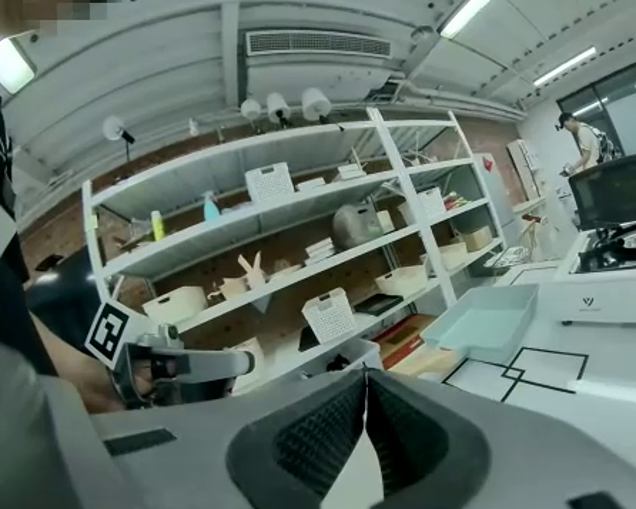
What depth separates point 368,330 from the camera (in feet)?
5.720

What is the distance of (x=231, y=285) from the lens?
1.134 metres

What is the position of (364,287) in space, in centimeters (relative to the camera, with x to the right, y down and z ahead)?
(40.7, 29.5, 187.5)

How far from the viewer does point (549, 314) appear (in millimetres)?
216

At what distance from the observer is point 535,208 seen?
2.064 meters

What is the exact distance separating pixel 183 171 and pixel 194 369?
1.352 metres

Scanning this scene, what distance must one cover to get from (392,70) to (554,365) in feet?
9.555

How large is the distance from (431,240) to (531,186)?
3319 millimetres

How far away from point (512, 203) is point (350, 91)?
3099 mm

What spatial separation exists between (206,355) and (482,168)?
8.132 ft

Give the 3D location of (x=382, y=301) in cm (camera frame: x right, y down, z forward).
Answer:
(40.6, 30.2, 130.2)

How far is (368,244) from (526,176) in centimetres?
380.5

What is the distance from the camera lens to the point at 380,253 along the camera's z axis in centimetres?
193.4

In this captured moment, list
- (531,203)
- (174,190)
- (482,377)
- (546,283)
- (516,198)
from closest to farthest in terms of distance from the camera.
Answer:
(482,377), (546,283), (174,190), (531,203), (516,198)

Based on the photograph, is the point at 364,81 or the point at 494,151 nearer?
the point at 364,81

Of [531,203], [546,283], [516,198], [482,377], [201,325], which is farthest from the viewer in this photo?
[516,198]

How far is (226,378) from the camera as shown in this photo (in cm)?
22.9

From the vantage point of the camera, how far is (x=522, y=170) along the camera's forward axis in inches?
102.77

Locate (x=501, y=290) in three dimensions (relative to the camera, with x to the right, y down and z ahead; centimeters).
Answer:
(36.0, 7.0, 32.6)

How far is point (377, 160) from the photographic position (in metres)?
2.060

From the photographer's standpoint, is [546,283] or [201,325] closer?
[546,283]

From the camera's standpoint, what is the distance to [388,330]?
166.5 cm

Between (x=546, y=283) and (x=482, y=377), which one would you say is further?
(x=546, y=283)
